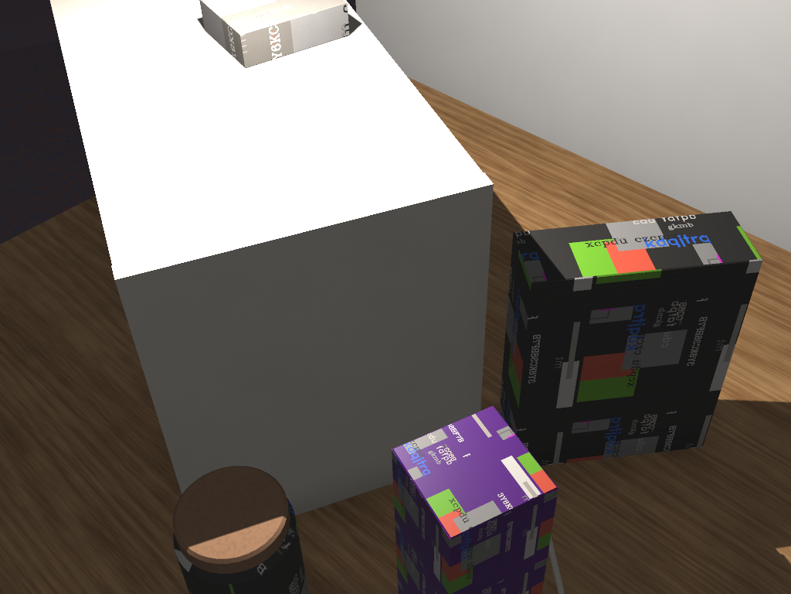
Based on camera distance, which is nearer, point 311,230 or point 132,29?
point 311,230

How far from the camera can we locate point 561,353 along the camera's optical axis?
667 millimetres

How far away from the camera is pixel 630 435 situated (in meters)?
0.744

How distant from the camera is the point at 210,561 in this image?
537 millimetres

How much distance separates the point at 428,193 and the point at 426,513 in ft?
0.647

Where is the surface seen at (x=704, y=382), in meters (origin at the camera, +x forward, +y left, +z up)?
(0.709, -0.240, -0.066)

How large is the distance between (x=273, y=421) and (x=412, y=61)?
27.72 inches

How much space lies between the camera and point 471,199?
58.2cm

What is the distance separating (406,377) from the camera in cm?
67.0

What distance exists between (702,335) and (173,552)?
1.425ft

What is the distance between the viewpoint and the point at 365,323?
2.029 feet

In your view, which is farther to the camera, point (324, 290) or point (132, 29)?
point (132, 29)

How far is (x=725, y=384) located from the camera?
0.819 meters

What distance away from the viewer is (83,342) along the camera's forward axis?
879 mm

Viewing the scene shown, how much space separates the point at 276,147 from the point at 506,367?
0.261 metres

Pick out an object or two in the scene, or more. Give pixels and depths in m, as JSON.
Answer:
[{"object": "box", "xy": [273, 26], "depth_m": 0.691}]

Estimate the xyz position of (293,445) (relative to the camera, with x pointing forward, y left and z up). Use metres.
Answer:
(0.673, 0.075, -0.110)
